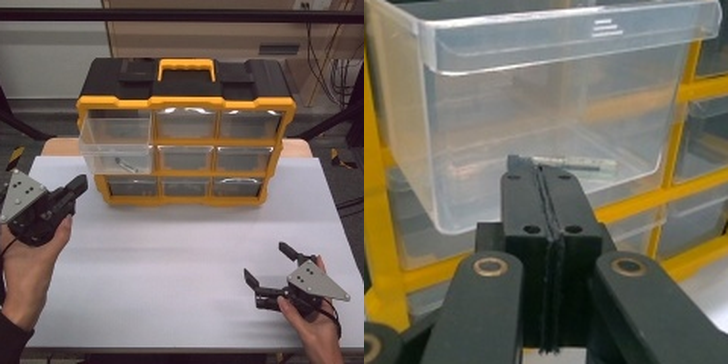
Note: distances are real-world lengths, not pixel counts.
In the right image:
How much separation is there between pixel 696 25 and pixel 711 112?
20.8 centimetres

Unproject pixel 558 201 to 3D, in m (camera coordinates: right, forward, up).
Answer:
(0.003, 0.099, -0.005)

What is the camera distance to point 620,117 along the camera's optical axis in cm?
18.4

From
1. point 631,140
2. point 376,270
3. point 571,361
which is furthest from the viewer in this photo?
point 571,361

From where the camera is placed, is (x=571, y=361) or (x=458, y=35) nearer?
(x=458, y=35)

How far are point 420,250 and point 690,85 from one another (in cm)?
24.1

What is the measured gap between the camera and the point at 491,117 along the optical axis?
0.489 feet

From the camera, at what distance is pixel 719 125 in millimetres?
390

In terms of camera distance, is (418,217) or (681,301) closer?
(681,301)

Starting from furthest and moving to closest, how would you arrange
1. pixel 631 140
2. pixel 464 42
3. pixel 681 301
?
1. pixel 631 140
2. pixel 464 42
3. pixel 681 301

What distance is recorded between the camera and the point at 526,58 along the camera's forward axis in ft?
0.409

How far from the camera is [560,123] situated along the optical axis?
16.8cm

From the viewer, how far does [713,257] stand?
1.548 feet

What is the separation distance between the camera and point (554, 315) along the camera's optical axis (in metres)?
0.088

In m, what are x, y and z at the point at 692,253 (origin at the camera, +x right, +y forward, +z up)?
(0.153, 0.464, -0.076)

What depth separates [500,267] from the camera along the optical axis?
0.075 meters

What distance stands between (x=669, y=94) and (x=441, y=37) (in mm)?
118

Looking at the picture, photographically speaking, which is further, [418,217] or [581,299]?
[418,217]

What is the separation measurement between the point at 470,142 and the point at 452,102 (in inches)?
0.68

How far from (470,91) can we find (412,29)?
1.12 inches

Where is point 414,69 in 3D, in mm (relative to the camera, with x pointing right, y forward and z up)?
(-44, 134, 38)

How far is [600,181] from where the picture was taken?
19.3cm

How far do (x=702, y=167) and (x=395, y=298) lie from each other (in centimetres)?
29.3
